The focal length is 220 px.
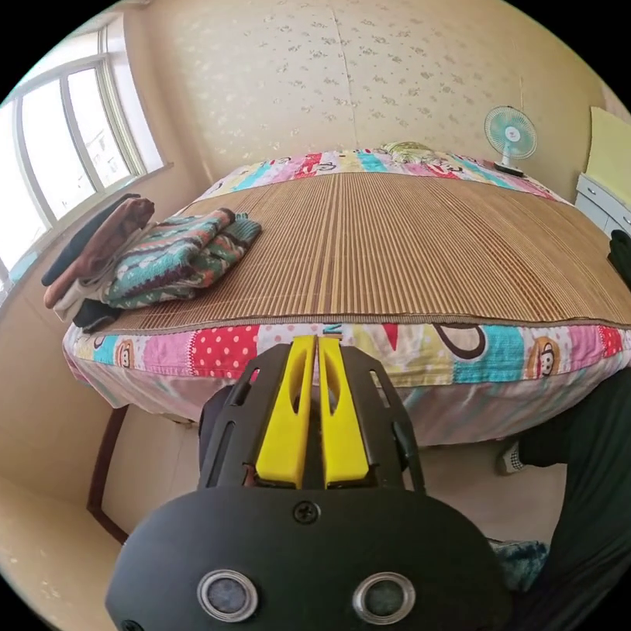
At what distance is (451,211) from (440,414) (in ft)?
1.748

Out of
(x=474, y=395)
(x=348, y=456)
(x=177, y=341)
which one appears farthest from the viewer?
(x=177, y=341)

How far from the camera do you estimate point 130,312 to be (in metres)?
0.412

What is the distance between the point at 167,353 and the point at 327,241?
1.165 ft

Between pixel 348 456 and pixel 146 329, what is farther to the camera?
pixel 146 329

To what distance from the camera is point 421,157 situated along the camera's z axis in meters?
0.973

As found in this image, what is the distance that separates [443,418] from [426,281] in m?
0.210

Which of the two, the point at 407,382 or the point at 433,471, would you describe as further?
the point at 433,471

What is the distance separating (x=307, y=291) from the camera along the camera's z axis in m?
0.317

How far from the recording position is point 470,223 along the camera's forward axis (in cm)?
44.3

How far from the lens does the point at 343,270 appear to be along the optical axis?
342 mm

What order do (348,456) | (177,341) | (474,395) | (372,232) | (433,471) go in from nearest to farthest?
(348,456) → (474,395) → (177,341) → (372,232) → (433,471)

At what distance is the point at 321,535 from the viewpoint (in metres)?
0.035

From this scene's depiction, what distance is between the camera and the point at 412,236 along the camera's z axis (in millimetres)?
399

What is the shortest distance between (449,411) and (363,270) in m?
0.253

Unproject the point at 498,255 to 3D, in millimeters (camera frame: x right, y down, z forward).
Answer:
(367, -133, 341)

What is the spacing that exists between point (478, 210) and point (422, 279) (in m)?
0.459

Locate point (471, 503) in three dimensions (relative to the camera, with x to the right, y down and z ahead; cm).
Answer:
(56.7, 64.8, 46.1)

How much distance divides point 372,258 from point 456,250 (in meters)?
0.174

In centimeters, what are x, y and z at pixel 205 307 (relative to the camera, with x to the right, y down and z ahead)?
(-19.0, -1.7, 35.3)

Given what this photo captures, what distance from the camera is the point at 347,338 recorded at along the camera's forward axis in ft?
0.836

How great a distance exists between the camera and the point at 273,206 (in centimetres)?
67.3
